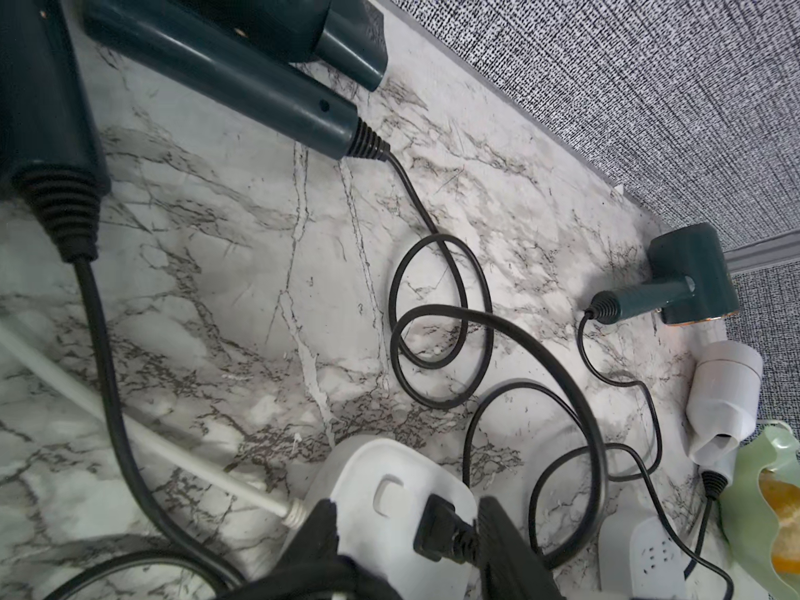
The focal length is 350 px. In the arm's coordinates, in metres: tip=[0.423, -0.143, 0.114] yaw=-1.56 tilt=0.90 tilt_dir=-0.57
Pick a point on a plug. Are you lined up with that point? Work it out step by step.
Plug: pixel (444, 529)
Where the gripper would land if lowered straight down: (328, 483)
Offset right in the picture ≈ 0.044 m
Offset up in the picture ≈ -0.018 m
Picture right, in the arm's axes = (cos(yaw), sin(yaw)) = (cos(-1.56), sin(-1.56)) = (0.011, -1.000)
Picture up, in the arm's axes = (-sin(yaw), cos(yaw)) = (1.000, 0.011)
Move = offset right × picture right + offset up × picture up = 0.044 × (0.011, -1.000) + (-0.018) × (1.000, 0.011) = (-0.018, -0.044) m
Target = tip + move = (0.423, -0.143) + (-0.018, -0.044) = (0.405, -0.187) m
Distance to move = √((-0.018)² + (-0.044)²) = 0.048 m
Lined up (within 0.02 m)? 0.048 ≥ 0.02, so no
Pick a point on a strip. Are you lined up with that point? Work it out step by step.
Strip: pixel (374, 462)
Where the gripper would land if lowered straight down: (328, 483)
Offset right in the picture ≈ 0.018 m
Offset up in the picture ≈ 0.006 m
Picture right, in the arm's axes = (cos(yaw), sin(yaw)) = (cos(-1.56), sin(-1.56)) = (0.011, -1.000)
Picture up, in the arm's axes = (-sin(yaw), cos(yaw)) = (1.000, 0.011)
Move = offset right × picture right + offset up × picture up = 0.018 × (0.011, -1.000) + 0.006 × (1.000, 0.011) = (0.006, -0.018) m
Target = tip + move = (0.423, -0.143) + (0.006, -0.018) = (0.429, -0.161) m
Distance to move = √(0.006² + (-0.018)²) = 0.019 m
Lined up (within 0.02 m)? 0.019 < 0.02, so yes
